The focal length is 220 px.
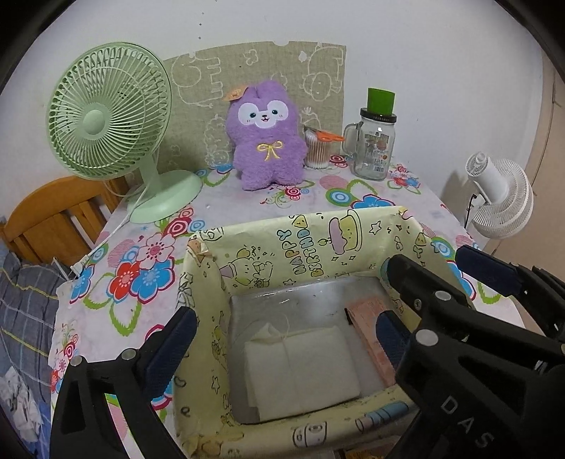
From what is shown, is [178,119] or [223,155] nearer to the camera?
[178,119]

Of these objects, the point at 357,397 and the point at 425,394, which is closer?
the point at 425,394

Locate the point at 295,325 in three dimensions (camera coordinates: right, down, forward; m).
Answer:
(0.010, 0.076, 0.200)

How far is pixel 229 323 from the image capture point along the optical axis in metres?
0.202

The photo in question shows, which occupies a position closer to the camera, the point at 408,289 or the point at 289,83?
the point at 408,289

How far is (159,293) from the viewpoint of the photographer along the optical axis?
236 mm

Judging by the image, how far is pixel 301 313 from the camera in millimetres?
209

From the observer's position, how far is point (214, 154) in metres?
0.453

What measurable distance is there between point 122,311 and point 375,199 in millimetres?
431

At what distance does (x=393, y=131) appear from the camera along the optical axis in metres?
0.332

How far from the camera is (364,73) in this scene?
0.349 metres

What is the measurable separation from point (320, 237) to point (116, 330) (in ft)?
0.871

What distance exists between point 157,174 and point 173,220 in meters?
0.107

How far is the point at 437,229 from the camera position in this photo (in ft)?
0.981

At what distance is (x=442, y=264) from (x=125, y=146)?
1.239 feet

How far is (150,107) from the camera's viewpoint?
0.652ft

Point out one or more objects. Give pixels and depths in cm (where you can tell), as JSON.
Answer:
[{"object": "white soft pack", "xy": [304, 371], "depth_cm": 14.7}, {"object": "pink soft pack", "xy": [371, 332]}, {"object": "glass jar mug", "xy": [374, 141]}, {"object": "yellow paper-covered box", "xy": [318, 240], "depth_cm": 18.6}, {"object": "purple plush rabbit", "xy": [268, 138], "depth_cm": 33.5}, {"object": "green desk fan", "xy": [109, 120]}]

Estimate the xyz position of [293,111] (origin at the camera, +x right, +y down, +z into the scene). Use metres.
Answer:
(0.017, -0.254, 0.350)
